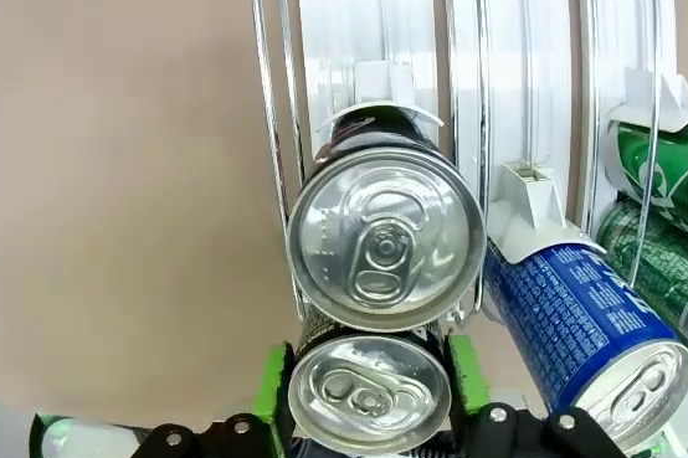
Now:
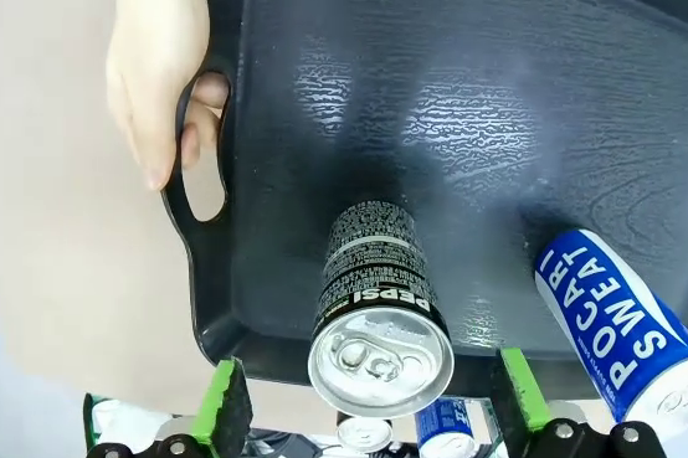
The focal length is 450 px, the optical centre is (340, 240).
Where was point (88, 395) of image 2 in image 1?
[37, 416]
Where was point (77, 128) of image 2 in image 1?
out of view
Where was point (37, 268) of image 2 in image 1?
out of view
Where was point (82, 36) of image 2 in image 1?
out of view
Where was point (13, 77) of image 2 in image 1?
out of view
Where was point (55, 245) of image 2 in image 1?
out of view
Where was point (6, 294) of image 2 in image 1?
out of view
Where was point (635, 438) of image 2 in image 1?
on the gripper
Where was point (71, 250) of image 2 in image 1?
out of view
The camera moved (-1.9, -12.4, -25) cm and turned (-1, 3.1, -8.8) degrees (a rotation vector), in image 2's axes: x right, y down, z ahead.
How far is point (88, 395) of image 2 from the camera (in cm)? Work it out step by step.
In image 1: (37, 416)
Lens distortion: too large to triangulate
Depth ≈ 73.6 cm
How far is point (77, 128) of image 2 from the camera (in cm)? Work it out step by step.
In image 1: out of view, so can't triangulate
Depth ≈ 40.6 cm
